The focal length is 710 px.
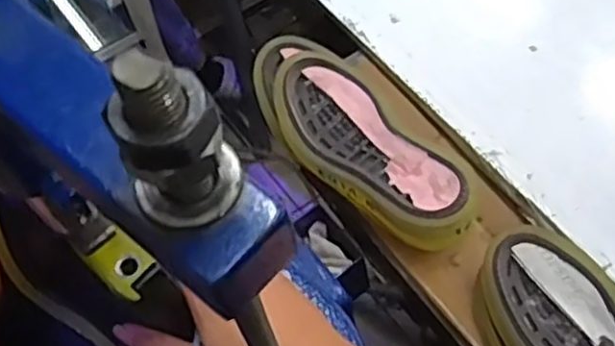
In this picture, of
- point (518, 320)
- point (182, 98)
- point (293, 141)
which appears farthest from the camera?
point (293, 141)

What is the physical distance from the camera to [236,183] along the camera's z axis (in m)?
0.143

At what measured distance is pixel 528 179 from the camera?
2.345 ft

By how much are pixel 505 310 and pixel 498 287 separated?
22 mm

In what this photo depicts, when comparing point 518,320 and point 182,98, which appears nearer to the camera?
point 182,98

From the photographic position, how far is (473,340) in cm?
68.4

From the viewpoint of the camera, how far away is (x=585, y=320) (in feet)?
2.020

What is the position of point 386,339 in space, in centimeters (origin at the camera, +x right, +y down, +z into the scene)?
(16.4, 34.0, 143.6)

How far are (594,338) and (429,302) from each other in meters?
0.170

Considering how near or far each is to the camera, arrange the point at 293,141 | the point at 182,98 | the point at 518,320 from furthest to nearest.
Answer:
the point at 293,141 → the point at 518,320 → the point at 182,98

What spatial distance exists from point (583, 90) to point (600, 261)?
0.216 m

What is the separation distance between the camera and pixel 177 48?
1320mm

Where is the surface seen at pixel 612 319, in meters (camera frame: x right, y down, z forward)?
(0.273, 0.131, 0.607)

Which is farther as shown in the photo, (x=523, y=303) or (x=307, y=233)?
(x=307, y=233)

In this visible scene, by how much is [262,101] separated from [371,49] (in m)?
0.139

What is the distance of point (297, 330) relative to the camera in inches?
17.17

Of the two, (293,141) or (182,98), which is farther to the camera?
(293,141)

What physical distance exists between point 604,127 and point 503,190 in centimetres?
13.5

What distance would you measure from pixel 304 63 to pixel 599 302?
387 millimetres

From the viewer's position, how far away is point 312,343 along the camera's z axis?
0.436m

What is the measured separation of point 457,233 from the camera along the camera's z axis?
64.9cm

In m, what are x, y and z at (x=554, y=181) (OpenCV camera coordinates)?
(0.256, 0.009, 0.709)

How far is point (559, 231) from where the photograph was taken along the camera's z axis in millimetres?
687
